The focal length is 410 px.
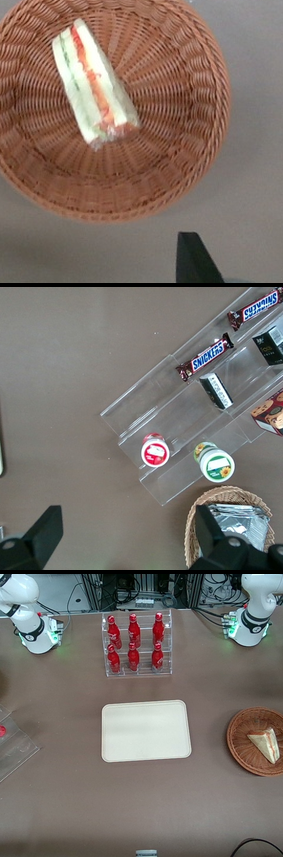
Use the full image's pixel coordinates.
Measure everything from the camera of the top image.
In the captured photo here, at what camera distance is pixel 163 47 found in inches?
19.19

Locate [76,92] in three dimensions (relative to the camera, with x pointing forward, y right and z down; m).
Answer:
(0.414, -0.067, -0.050)

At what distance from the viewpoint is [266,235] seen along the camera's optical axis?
582 millimetres

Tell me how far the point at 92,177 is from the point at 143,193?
69 millimetres

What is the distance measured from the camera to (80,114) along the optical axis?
0.403 m

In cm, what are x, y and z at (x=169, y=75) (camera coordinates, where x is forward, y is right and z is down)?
(49.5, 3.3, -8.1)

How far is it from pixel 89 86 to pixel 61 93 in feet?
0.311

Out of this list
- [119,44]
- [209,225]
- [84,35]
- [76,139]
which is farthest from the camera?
[209,225]

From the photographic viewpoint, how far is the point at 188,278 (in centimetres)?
13.5

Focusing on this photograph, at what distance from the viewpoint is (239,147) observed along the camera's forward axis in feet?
1.782

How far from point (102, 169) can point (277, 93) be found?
0.239m

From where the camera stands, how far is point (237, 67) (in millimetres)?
513

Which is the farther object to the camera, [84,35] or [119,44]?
[119,44]

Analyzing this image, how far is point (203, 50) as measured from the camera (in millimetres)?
446

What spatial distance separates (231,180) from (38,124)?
26.2 cm

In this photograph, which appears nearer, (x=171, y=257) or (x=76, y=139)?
(x=76, y=139)

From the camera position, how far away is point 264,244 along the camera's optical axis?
1.922 ft

